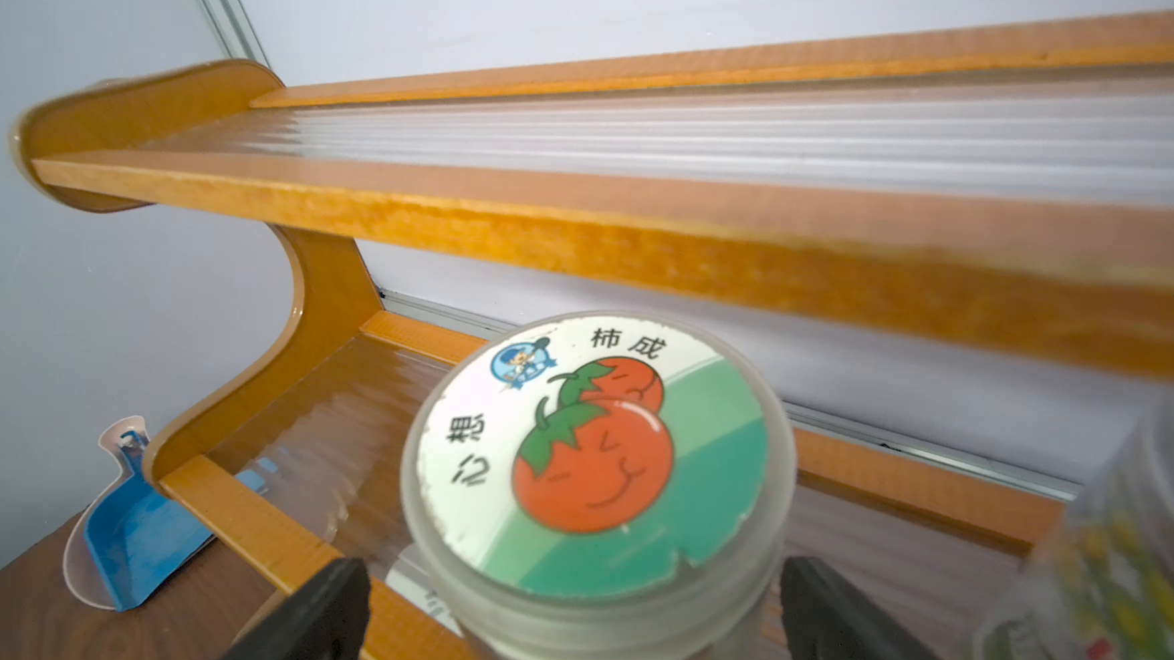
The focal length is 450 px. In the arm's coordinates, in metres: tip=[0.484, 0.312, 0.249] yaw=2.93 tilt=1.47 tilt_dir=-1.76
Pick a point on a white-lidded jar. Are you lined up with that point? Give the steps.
White-lidded jar: at (599, 463)
Going straight down, the gripper lands at: (556, 584)
Offset right in the image: about 0.011 m
Offset up in the image: about 0.014 m
Image right, in the arm's axes = (cos(yaw), sin(yaw)) = (cos(2.93), sin(2.93)) = (-0.978, 0.210)
Image up, in the arm's axes = (-sin(yaw), cos(yaw)) = (-0.210, -0.978)
Move = offset right * image right + offset up * image up = 0.011 * (-0.978, 0.210) + 0.014 * (-0.210, -0.978) = (-0.014, -0.011) m
Target = tip + move = (0.484, 0.312) + (-0.014, -0.011) = (0.470, 0.301) m
Length of the move = sqrt((-0.014)^2 + (-0.011)^2) = 0.018 m
Lined up (within 0.02 m)? 0.018 < 0.02, so yes
